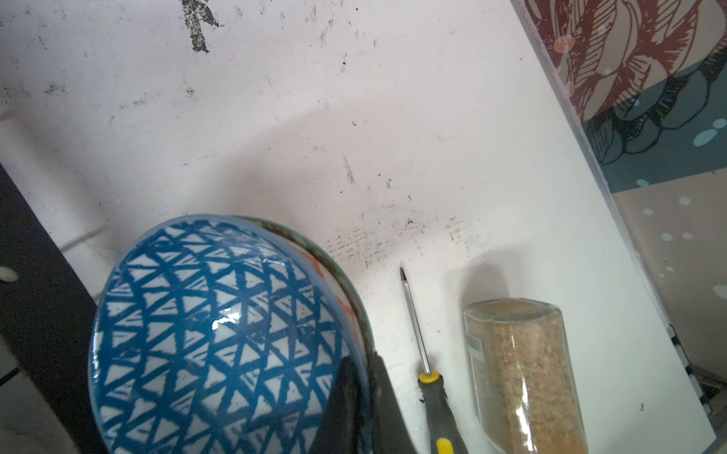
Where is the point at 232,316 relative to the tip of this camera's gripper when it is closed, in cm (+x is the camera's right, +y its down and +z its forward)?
(-6.4, -0.6, 3.4)

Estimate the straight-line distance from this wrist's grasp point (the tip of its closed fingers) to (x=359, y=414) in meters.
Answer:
0.020

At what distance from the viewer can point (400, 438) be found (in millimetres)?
60

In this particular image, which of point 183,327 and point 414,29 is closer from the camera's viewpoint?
point 183,327

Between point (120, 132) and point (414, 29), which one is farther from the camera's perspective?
point (414, 29)

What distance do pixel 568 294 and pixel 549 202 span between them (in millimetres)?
77

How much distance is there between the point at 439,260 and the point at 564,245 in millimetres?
122

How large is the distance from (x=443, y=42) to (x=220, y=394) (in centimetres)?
29.5

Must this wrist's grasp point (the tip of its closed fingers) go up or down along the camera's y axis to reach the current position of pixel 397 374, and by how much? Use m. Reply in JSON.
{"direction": "down", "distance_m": 0.054}

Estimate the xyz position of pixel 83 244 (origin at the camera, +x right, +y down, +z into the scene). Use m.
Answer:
(-0.181, 0.013, 0.166)

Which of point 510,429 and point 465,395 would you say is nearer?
point 510,429

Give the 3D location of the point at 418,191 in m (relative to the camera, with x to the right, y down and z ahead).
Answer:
(0.046, -0.024, 0.211)

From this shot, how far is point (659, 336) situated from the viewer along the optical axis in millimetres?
233

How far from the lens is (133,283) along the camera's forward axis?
0.352 feet

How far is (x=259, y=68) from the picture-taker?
0.662 ft

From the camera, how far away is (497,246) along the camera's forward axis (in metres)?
0.217

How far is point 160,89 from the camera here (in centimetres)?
18.7

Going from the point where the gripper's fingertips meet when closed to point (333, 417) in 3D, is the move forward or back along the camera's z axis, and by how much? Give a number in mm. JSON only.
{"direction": "back", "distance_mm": 28}

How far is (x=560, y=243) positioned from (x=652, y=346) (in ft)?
0.401

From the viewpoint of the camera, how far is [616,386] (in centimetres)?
21.8

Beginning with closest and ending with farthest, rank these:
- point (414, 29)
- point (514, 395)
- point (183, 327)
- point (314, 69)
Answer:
point (183, 327) < point (514, 395) < point (314, 69) < point (414, 29)

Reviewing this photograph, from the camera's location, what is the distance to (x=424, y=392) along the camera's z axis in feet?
0.594

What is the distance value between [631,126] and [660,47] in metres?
0.066

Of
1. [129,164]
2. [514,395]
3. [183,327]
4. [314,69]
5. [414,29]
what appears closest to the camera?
[183,327]

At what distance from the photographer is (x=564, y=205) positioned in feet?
0.768

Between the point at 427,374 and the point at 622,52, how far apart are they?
0.340m

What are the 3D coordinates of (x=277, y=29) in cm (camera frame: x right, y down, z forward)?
(-6.9, -14.8, 20.8)
